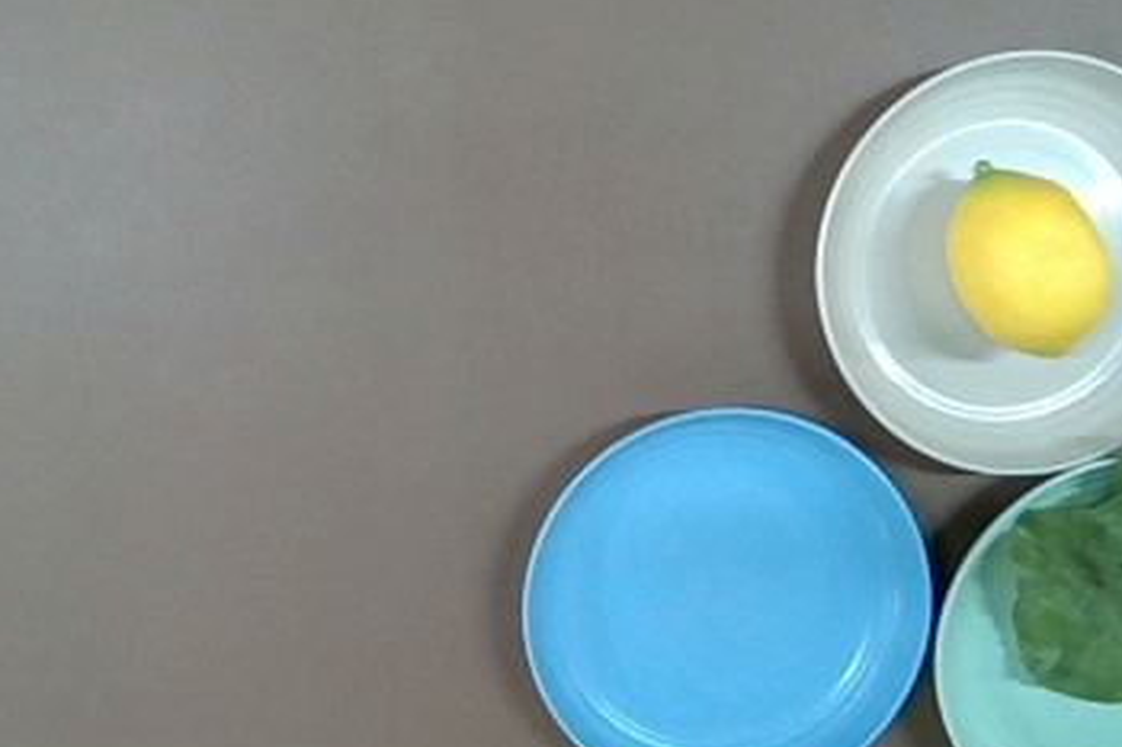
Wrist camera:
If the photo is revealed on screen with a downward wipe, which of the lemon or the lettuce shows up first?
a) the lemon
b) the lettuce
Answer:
a)
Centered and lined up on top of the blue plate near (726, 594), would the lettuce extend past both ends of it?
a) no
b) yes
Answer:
a)
